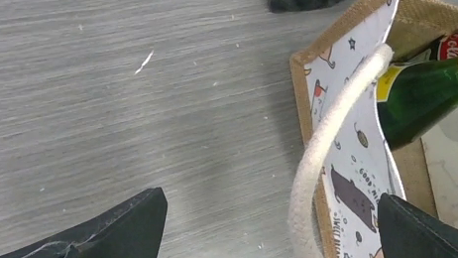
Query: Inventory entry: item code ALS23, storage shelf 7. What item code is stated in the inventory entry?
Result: The item code stated in the inventory entry is ALS23.
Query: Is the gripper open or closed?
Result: Open
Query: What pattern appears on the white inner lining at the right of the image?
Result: The white lining is printed with small drawings that resemble animals.
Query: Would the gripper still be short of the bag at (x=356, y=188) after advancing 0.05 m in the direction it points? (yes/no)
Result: yes
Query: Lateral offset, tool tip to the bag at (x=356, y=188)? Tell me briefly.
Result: 0.062 m to the right, approximately.
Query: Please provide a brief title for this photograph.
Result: Container on a grey surface
